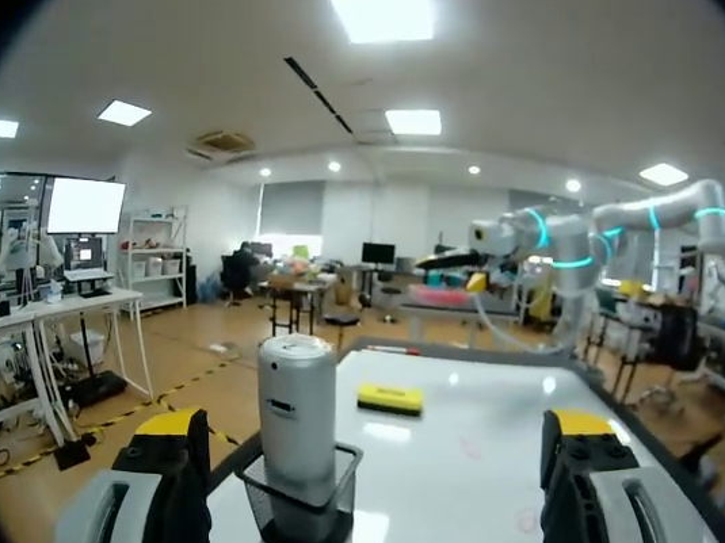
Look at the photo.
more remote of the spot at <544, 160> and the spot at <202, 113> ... spot at <544, 160>
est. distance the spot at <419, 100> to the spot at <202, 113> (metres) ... 2.47
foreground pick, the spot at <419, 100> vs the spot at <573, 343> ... spot at <573, 343>
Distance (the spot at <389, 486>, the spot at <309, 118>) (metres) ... 3.61
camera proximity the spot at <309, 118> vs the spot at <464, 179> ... spot at <309, 118>
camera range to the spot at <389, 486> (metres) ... 0.26
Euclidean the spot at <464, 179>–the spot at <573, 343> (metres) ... 3.62
